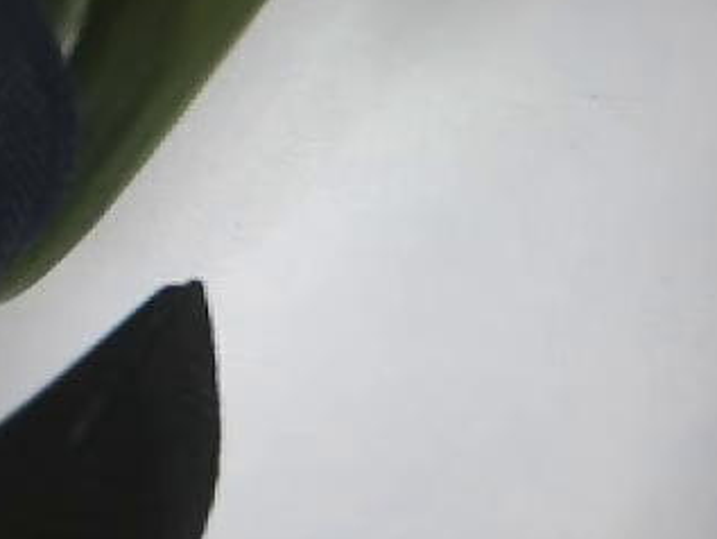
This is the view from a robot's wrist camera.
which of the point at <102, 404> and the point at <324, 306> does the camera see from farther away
In this photo, of the point at <102, 404> and the point at <324, 306>, the more distant one is the point at <324, 306>.
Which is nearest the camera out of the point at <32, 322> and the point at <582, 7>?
Out of the point at <32, 322> and the point at <582, 7>, closest to the camera is the point at <582, 7>.
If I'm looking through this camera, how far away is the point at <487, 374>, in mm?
The distance between the lens and the point at <487, 374> is 266 millimetres.
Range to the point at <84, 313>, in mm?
The depth of the point at <84, 313> is 275 millimetres.
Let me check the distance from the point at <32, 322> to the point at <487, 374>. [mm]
The point at <487, 374> lies at a distance from the point at <32, 322> of about 107 millimetres.
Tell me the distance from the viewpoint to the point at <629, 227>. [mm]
The point at <629, 227> is at a depth of 248 millimetres.
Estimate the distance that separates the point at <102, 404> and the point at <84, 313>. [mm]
The direct distance between the point at <102, 404> and the point at <84, 313> works out to 184 millimetres.
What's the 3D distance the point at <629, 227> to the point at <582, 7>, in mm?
The straight-line distance between the point at <629, 227> and the point at <582, 7> is 52 millimetres.
